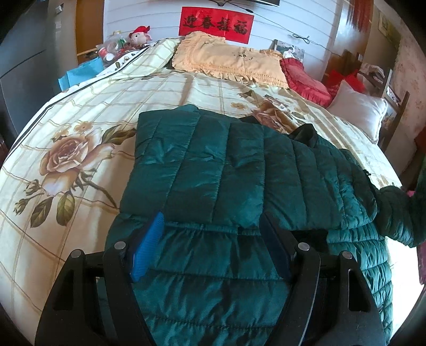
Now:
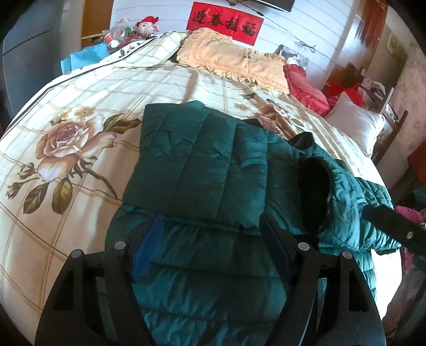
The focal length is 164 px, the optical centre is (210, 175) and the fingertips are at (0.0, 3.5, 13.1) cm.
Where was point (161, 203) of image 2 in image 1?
[155, 209]
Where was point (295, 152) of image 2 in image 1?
[295, 146]
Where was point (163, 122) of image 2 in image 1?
[155, 129]
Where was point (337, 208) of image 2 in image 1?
[342, 200]
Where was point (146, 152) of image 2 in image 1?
[140, 160]
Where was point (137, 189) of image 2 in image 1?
[133, 197]
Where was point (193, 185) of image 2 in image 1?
[187, 189]
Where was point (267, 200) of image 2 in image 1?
[265, 197]
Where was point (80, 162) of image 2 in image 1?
[81, 175]
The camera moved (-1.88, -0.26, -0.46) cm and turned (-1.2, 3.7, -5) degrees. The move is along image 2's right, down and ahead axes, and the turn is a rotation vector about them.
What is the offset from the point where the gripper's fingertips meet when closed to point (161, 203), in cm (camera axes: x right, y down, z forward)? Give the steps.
Same point in image 1: (155, 209)
Lens distortion: small
Without the rotation = (155, 209) rotated by (1.2, -3.7, 5) degrees = (140, 201)
Shift in x = 140 - 161 = -21 px
Pixels from centre = 140 - 210 = -70 px
Depth = (focal length * move right - pixels from centre * move ahead) / shift = (164 * (-1.88) - (-70) * (-0.46)) / (-21) = (-308.32 - 32.2) / (-21) = -340.52 / (-21) = 16.2 cm
Right of the camera ≈ -5.0 cm
Down from the camera ≈ 2.9 cm
From the fingertips = (right, down, depth) - fingertips = (-5.0, 2.9, 16.2) - (0.0, 3.5, 13.1) = (-5.0, -0.6, 3.1) cm
If I closed now, would that point be between the fingertips? no
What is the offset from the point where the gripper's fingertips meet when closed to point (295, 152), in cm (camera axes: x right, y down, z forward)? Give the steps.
Same point in image 1: (295, 146)
Lens distortion: too large to triangulate
Estimated depth ≈ 23.5 cm
Right of the camera ≈ 13.7 cm
Down from the camera ≈ -3.5 cm
From the fingertips = (right, down, depth) - fingertips = (13.7, -3.5, 23.5) - (0.0, 3.5, 13.1) = (13.7, -7.0, 10.4) cm
If I closed now, would that point be between the fingertips? no
